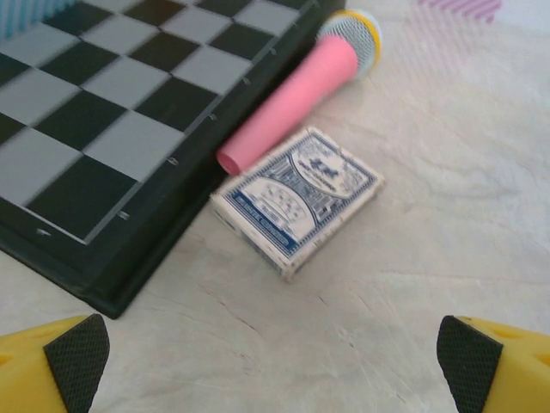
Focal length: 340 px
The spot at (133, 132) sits 19.2 centimeters from the camera.
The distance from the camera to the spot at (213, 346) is 17.1 centimeters.
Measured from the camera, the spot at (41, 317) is 17.3 centimeters away.
